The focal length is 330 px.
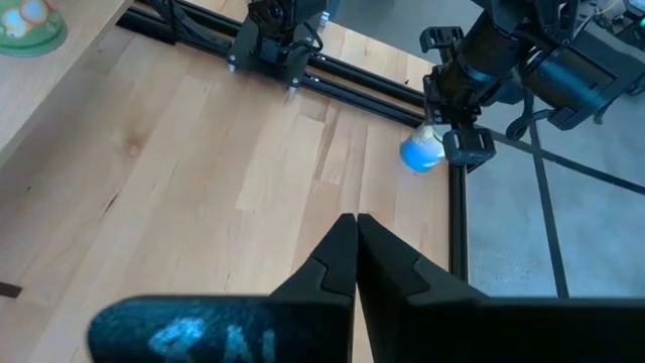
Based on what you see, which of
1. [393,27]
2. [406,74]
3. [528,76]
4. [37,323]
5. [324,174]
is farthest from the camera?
[393,27]

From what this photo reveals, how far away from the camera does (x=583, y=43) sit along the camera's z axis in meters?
0.27

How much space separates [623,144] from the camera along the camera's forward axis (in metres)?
2.36

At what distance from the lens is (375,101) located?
585 mm

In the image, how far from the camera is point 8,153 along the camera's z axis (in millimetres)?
263

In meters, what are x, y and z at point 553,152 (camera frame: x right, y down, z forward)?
(1.499, -0.171, 2.069)

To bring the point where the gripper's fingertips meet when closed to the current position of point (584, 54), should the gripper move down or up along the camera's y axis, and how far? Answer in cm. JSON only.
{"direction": "up", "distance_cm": 12.4}

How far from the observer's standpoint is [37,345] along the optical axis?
32.4 centimetres

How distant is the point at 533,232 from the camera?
170.6cm

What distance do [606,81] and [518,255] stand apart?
1598 mm

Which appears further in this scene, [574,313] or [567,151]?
[567,151]

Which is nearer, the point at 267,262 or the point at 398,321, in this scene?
the point at 398,321

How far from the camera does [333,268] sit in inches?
2.68

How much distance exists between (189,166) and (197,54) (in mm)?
207

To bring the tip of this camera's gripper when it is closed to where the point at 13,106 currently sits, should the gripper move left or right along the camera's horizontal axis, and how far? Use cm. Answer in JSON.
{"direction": "left", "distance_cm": 27.3}

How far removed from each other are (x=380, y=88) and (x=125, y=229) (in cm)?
47.3

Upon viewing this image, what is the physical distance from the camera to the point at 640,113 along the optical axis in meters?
2.65

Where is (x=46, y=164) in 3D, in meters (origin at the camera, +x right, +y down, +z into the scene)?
(-0.339, -0.018, 0.397)

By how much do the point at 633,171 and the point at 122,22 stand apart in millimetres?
3051

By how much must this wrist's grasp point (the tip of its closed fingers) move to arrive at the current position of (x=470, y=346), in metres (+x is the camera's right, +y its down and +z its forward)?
(0.007, 0.002, -0.070)

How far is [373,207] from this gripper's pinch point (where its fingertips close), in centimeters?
40.6

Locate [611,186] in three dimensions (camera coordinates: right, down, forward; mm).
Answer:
(1897, 44, 2096)

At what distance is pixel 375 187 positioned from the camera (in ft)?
1.72

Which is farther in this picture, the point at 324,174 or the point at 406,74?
the point at 406,74

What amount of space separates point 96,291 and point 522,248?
1821 mm

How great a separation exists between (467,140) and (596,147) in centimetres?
256.9

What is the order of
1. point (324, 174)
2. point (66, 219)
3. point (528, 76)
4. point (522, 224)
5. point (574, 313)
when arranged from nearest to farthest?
point (574, 313), point (528, 76), point (66, 219), point (324, 174), point (522, 224)
